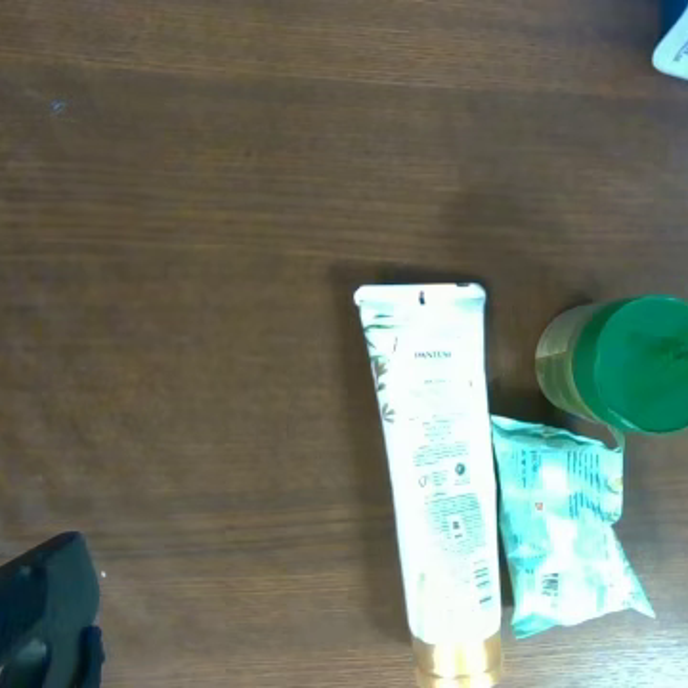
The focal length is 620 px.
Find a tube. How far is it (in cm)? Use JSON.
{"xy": [423, 318], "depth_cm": 34.1}
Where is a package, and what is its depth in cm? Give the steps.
Position in the image: (576, 583)
Edges: (551, 429), (583, 619)
Span in pixels = sqrt((583 - 551)**2 + (619 - 429)**2) = 193 px
True span ~ 10.7 cm
Distance = focal length * true span / span in pixels = 620 * 10.7 / 193 = 34.4 cm
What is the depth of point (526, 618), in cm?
34.4
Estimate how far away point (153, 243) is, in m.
0.341
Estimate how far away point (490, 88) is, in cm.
37.0
